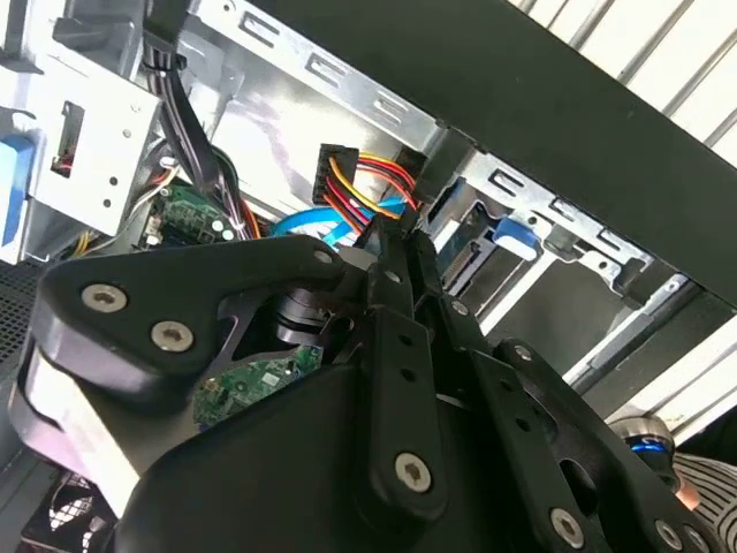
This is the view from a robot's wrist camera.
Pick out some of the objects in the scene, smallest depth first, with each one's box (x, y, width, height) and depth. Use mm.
metal drive bracket: [190, 0, 251, 152]; 132 mm
metal drive bracket: [459, 151, 194, 131]; 152 mm
metal drive bracket: [0, 41, 160, 194]; 154 mm
blue plastic latch: [492, 218, 46, 44]; 169 mm
blue cable: [272, 198, 132, 47]; 203 mm
black cable bundle: [144, 0, 110, 240]; 214 mm
white wire rack: [510, 0, 227, 166]; 282 mm
green circuit board: [162, 184, 67, 60]; 333 mm
green circuit board: [193, 346, 129, 85]; 422 mm

